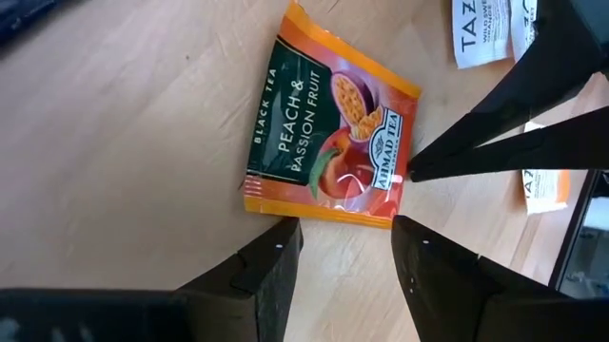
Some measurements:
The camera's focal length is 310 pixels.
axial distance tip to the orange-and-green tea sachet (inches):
0.4
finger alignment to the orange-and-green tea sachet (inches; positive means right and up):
[-0.1, 1.2]
